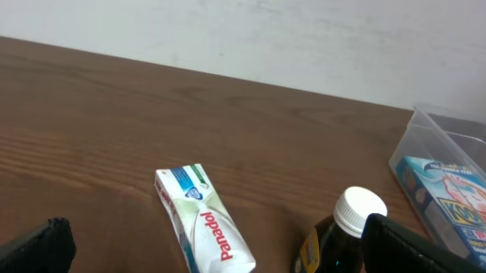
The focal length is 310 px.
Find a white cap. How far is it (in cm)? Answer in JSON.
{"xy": [359, 203], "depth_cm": 20.6}
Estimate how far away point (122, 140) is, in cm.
39.6
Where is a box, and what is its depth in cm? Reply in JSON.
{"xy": [220, 259], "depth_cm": 24.2}
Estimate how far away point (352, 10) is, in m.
0.542
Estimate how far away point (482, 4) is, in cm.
52.7
